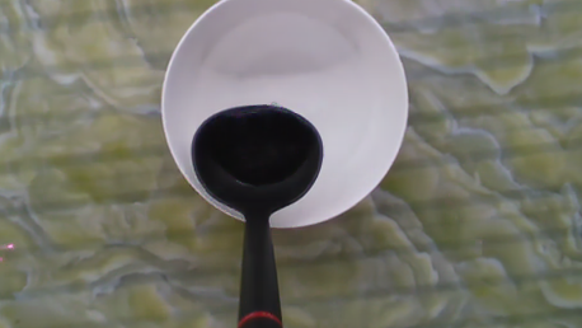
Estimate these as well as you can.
Input: How far is the white bowl at (331, 64) located from the black ladle at (257, 163) (centimetres)? No need to be exact.
Output: 19cm
Input: How far is pixel (473, 154) located from pixel (521, 109) (centimetres)? No need to be exact.
Output: 6cm
Input: How far is pixel (461, 115) located from pixel (195, 69) (centimetres)? No need to be exact.
Output: 24cm
Input: How far is pixel (427, 309) located from pixel (559, 61) (centimetres)? No need to be exact.
Output: 25cm
Input: I need to know which is nearer the camera, the black ladle at (257, 163) or the white bowl at (331, 64).
Output: the black ladle
Input: i need the depth for pixel (521, 109)
Use centimetres. No need to be exact.
Output: 52cm
Input: I'd like the distance from the camera to pixel (473, 154). Use centimetres. No need to be exact.
Output: 52cm
Input: the depth at pixel (59, 64) (centimetres)? No need to be exact.
Output: 50cm
